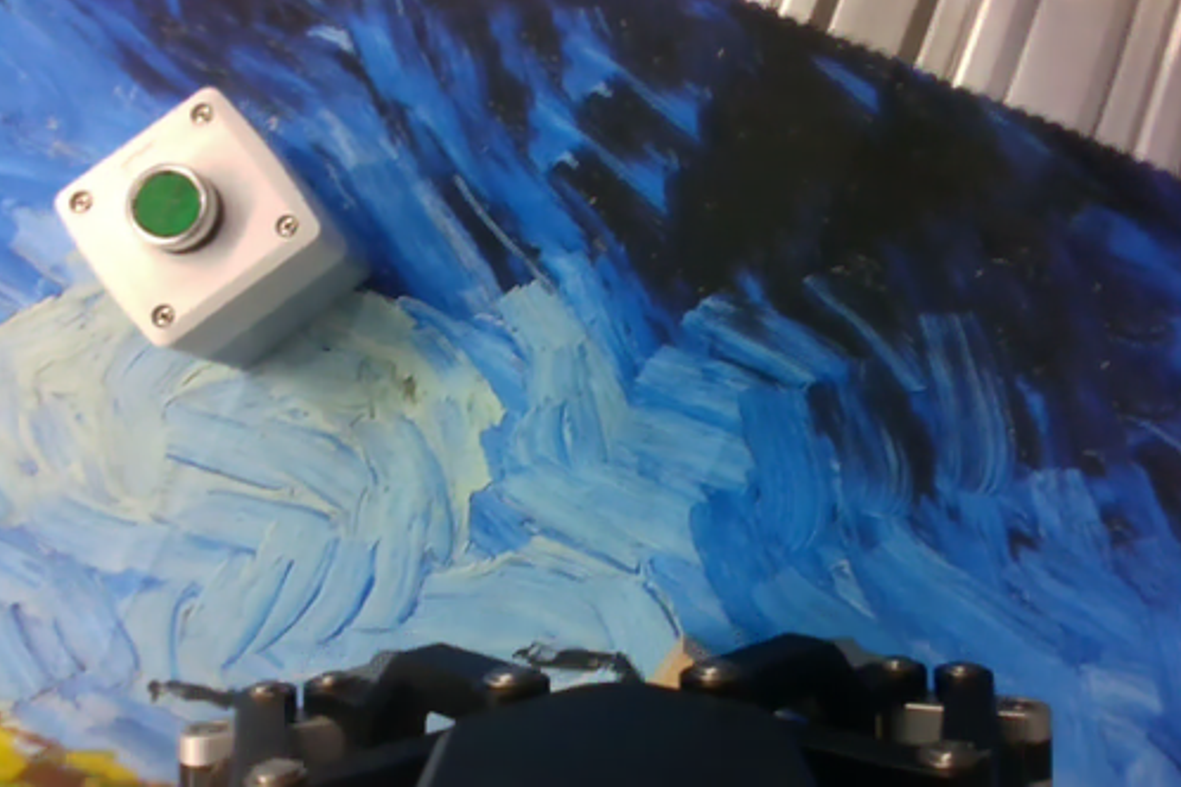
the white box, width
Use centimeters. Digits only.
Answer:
7.1
